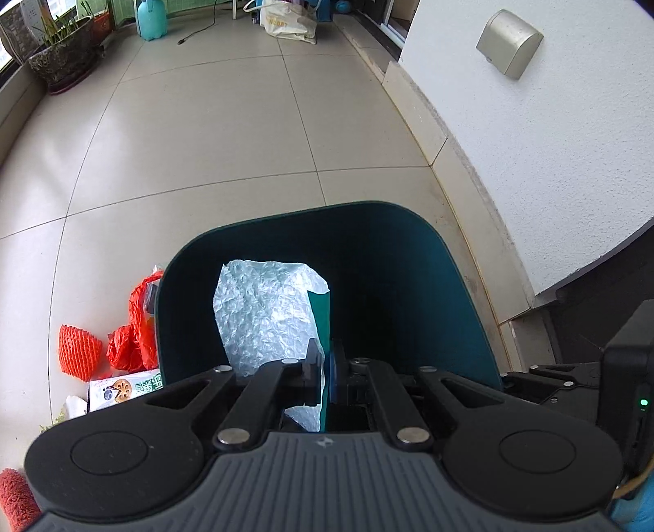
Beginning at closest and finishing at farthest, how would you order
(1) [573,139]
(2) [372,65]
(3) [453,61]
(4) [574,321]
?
(1) [573,139], (4) [574,321], (3) [453,61], (2) [372,65]

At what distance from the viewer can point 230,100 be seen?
2.260ft

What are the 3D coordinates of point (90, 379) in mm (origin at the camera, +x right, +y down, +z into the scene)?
(-389, 177, 362)

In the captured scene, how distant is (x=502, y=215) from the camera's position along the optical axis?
0.49 metres

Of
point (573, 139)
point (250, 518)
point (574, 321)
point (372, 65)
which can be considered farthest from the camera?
point (372, 65)

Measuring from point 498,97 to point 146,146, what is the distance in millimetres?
759

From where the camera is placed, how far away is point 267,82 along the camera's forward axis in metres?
0.74

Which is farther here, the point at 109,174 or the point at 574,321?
the point at 109,174

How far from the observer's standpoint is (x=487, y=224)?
0.52 metres

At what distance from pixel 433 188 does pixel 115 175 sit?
72.6cm

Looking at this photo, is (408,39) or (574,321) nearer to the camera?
(574,321)

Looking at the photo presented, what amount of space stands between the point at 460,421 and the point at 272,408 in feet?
0.15

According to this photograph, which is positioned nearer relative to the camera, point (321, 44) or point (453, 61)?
point (453, 61)

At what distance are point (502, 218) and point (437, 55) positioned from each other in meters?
0.41

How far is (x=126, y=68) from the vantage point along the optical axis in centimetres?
74.6

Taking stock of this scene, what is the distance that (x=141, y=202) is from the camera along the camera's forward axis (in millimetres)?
532

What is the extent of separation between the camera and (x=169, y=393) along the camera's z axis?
7.4cm

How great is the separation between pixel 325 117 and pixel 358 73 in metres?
0.28

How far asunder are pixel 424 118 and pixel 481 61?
22.7cm

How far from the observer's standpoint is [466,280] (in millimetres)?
549

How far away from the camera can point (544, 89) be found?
0.32 metres

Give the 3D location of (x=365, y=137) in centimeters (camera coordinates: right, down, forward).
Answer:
(8.7, -31.7, 67.7)

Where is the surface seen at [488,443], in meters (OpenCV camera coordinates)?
(0.035, 0.037, 0.052)
